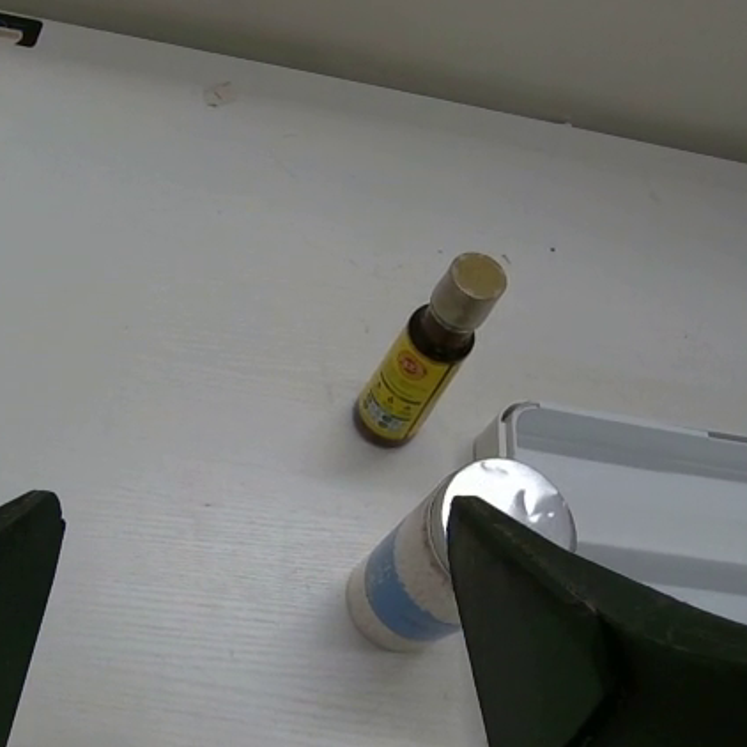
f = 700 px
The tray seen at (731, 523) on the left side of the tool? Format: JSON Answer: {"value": false}
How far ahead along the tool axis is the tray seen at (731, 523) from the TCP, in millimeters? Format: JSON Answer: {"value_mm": 163}
